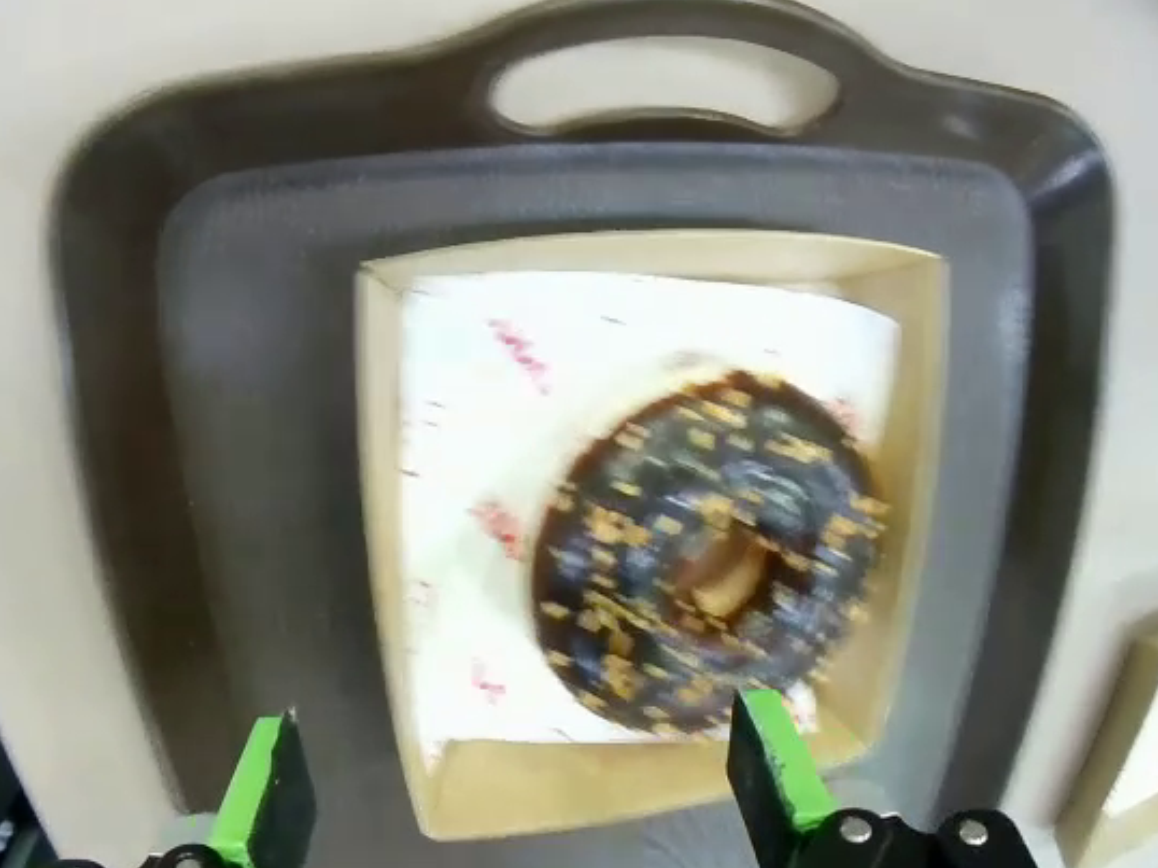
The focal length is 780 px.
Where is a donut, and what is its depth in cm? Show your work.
Location: (704, 550)
Opposite edges: (541, 643), (866, 464)
Size in pixels = sqrt((866 - 541)^2 + (643 - 464)^2) = 371 px
Actual size: about 8.9 cm
Depth = focal length * actual size / size in pixels = 780 * 8.9 / 371 = 18.7 cm
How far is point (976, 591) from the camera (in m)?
0.24
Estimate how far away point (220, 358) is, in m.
0.18
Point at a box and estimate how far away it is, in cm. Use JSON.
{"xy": [489, 789], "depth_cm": 20.0}
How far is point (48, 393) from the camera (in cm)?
17.4
